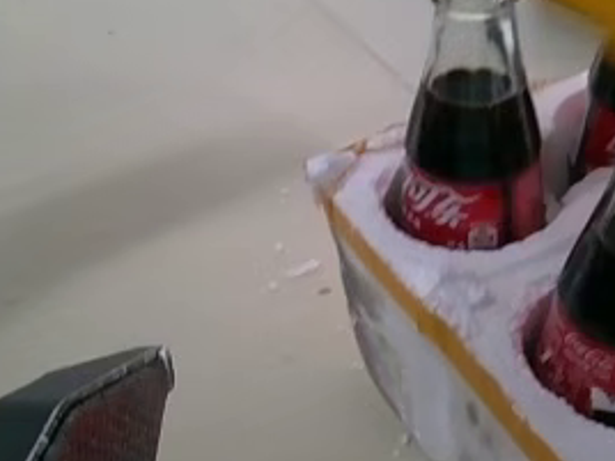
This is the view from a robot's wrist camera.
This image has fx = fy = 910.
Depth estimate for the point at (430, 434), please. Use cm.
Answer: 33.7
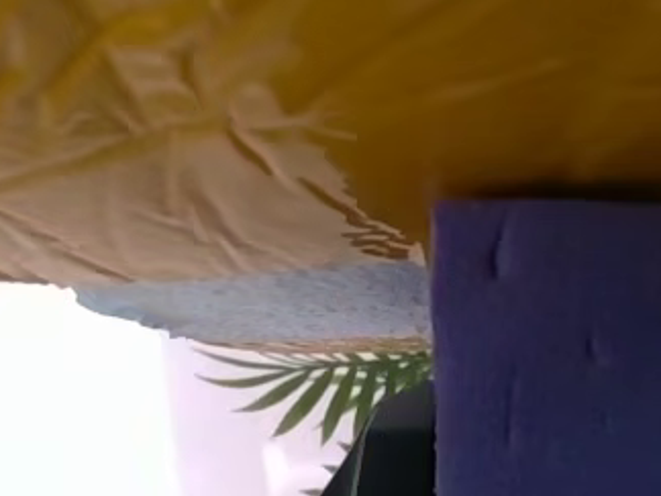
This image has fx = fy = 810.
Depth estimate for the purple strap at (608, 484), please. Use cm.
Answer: 5.4
